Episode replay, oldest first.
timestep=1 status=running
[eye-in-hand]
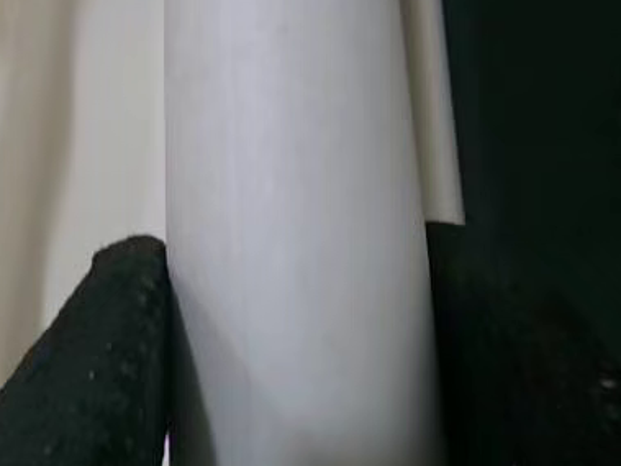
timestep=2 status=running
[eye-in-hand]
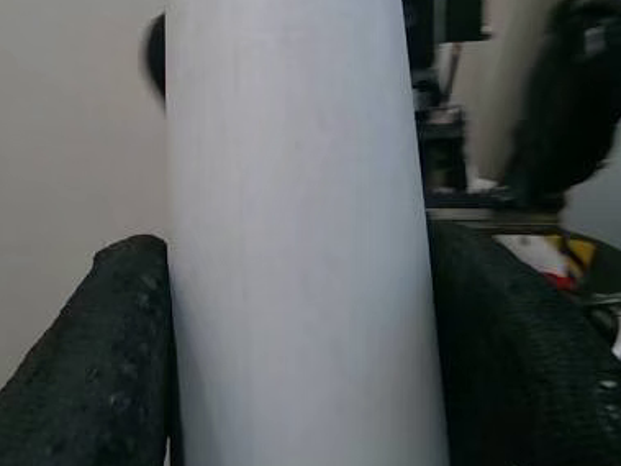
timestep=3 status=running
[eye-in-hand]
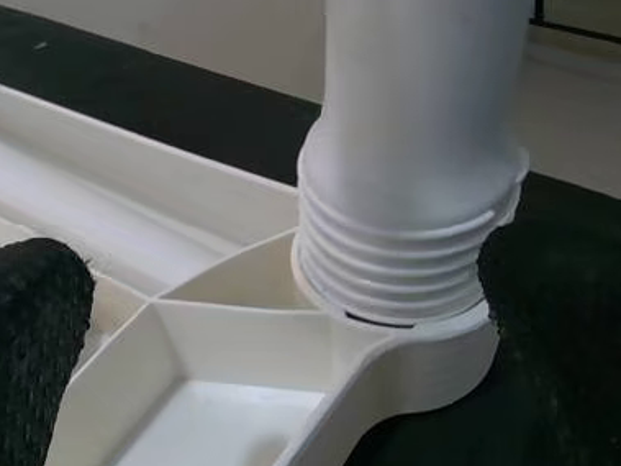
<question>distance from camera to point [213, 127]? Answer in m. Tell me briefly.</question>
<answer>Maybe 0.314 meters.</answer>
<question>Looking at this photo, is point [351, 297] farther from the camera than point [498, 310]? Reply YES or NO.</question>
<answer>YES.</answer>
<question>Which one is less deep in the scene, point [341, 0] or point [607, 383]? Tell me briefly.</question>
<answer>That's point [607, 383].</answer>
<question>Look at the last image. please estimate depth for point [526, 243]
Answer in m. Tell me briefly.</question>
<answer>Estimated at 0.095 meters.</answer>
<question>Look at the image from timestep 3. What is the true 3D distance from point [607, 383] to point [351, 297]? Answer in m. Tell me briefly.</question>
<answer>The distance is about 0.098 meters.</answer>
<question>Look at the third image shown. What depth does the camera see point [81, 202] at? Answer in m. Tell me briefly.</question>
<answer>Estimated at 0.225 meters.</answer>
